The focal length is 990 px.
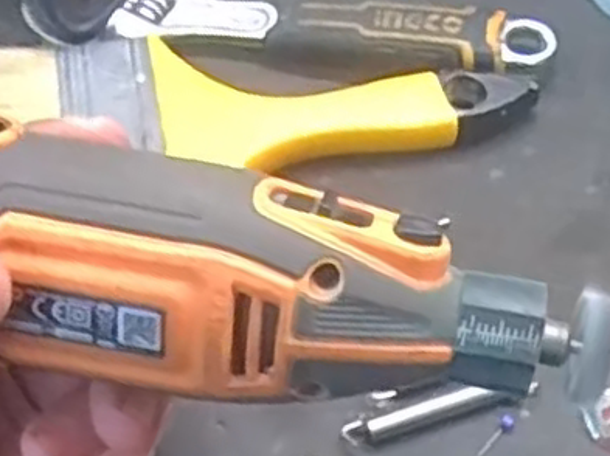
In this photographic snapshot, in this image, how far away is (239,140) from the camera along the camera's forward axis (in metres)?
0.353

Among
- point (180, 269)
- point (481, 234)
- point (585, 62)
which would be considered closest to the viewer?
point (180, 269)

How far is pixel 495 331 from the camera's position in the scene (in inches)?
8.14

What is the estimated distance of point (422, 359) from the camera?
0.209 m

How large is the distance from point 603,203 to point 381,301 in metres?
0.175

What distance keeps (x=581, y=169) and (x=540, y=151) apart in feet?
0.055

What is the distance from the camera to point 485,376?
0.692 feet

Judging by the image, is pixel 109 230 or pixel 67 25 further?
pixel 67 25

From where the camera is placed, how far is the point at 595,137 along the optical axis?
0.370 metres

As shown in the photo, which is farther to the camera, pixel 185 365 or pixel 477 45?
pixel 477 45

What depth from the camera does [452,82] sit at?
0.369m

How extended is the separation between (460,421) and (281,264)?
0.129m

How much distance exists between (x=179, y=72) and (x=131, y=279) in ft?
0.595

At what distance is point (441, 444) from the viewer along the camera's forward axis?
30.5 centimetres

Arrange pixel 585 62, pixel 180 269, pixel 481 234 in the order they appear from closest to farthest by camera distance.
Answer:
pixel 180 269, pixel 481 234, pixel 585 62

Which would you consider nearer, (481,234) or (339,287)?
(339,287)

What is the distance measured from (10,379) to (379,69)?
17.8 cm

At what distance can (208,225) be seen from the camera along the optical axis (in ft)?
0.671

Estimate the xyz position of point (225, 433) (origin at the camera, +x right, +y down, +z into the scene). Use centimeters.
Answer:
(-2.5, 6.4, 31.0)

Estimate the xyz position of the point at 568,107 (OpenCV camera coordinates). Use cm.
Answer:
(10.1, -4.6, 37.8)

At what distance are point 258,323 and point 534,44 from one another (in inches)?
8.77

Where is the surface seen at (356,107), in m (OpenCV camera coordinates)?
(0.019, -0.044, 0.362)

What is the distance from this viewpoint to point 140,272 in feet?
0.666
